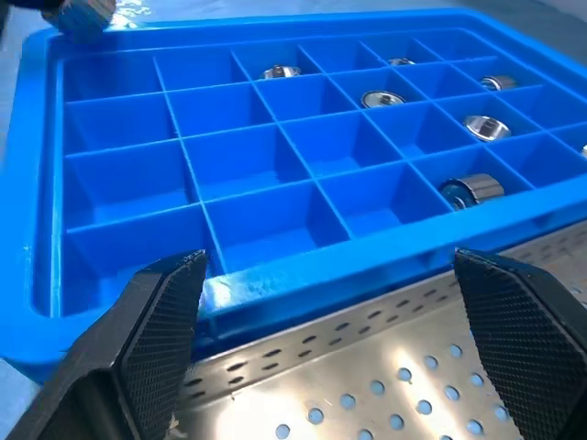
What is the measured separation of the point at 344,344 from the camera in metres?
0.169

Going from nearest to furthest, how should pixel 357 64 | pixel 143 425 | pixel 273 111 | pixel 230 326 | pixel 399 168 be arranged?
1. pixel 143 425
2. pixel 230 326
3. pixel 399 168
4. pixel 273 111
5. pixel 357 64

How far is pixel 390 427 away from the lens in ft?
0.499

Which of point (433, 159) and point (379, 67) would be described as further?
point (379, 67)

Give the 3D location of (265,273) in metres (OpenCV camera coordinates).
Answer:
(-0.007, 0.018, 0.120)

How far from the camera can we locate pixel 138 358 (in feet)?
0.205

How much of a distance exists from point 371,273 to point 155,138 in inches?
6.22

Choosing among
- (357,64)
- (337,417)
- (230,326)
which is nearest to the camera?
(230,326)

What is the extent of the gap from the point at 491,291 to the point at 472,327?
1.4 cm

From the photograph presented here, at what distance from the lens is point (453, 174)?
0.210 meters

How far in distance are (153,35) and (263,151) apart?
0.357 feet

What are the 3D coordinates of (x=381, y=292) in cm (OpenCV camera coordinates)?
(3.9, 3.1, 15.2)

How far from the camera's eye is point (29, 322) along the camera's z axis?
9.9 centimetres

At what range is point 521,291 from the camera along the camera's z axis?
0.245 ft

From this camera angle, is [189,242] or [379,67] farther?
[379,67]

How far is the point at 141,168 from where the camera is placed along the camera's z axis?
0.187m

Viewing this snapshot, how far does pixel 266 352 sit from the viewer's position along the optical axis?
134 mm

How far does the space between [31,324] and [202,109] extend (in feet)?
0.518

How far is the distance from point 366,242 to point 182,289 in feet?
0.239

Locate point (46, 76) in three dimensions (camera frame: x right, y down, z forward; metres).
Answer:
(-0.122, -0.072, 0.182)

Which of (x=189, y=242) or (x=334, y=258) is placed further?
(x=189, y=242)

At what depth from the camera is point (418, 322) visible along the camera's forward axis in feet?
0.600

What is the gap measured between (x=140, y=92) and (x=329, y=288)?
0.191 meters
